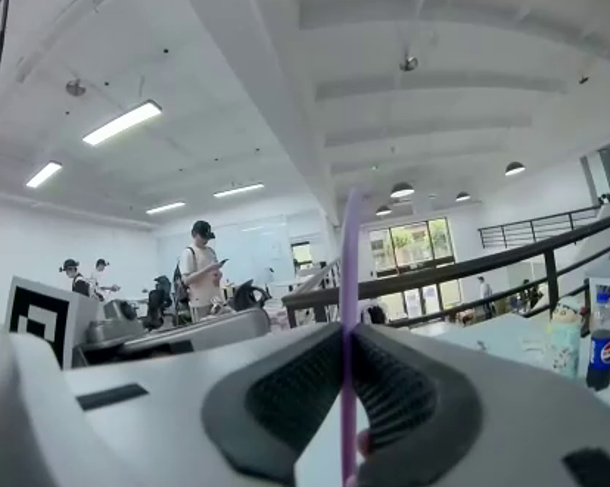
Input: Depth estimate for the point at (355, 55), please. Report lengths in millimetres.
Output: 2229 mm
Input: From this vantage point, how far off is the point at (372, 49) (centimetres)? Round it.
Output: 211 cm
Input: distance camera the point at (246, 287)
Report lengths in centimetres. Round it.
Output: 134 cm
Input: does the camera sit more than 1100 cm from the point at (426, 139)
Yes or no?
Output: no
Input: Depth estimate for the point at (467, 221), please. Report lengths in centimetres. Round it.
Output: 591 cm
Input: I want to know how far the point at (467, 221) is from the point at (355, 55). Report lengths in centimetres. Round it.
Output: 621 cm
